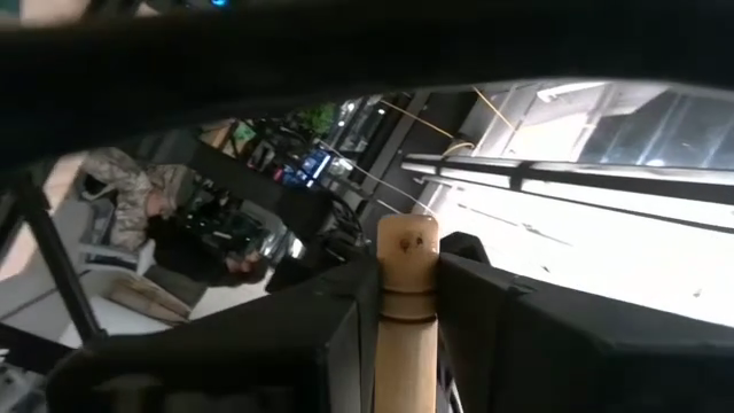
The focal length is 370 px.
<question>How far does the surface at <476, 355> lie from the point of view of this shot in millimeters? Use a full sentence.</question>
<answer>The surface at <476, 355> appears at a camera distance of 79 mm.</answer>
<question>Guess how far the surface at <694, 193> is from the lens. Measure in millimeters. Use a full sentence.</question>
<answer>As far as I can tell, the surface at <694, 193> is 1448 mm from the camera.</answer>
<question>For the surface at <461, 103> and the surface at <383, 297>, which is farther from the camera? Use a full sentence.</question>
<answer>As for the surface at <461, 103> and the surface at <383, 297>, the farther away is the surface at <461, 103>.</answer>
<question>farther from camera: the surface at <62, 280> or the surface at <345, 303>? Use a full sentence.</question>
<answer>When the surface at <62, 280> and the surface at <345, 303> are compared by camera distance, the farther is the surface at <62, 280>.</answer>
